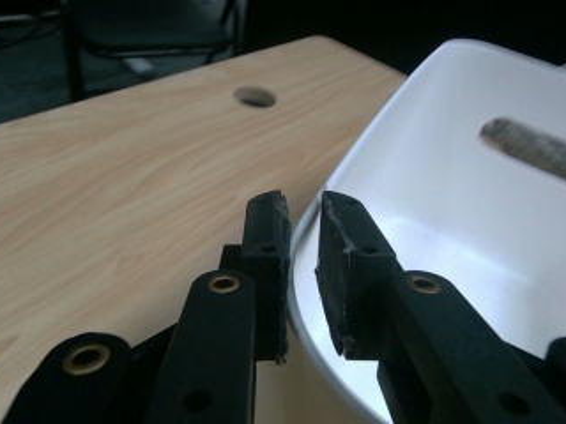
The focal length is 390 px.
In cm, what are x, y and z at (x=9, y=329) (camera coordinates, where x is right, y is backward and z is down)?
(-15.2, -20.5, 6.5)

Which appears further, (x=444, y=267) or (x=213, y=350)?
(x=444, y=267)

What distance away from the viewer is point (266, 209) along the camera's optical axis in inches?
3.86

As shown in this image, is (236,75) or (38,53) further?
(38,53)

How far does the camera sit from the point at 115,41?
2.776 feet

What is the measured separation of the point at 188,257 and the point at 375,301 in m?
0.21

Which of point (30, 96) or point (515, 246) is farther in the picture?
point (30, 96)

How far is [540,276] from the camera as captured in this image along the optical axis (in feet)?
0.88

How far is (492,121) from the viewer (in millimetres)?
251

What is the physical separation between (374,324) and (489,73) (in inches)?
8.95

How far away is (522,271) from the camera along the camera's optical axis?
0.900 feet

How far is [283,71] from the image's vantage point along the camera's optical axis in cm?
50.8

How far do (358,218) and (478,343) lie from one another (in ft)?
0.13

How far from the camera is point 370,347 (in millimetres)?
79

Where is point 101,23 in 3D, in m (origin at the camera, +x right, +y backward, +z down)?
(-0.429, -0.883, -0.445)

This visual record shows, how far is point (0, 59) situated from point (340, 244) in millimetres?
1923

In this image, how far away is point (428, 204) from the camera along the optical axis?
0.29 meters

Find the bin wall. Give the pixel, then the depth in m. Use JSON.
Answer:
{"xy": [457, 177], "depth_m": 0.280}
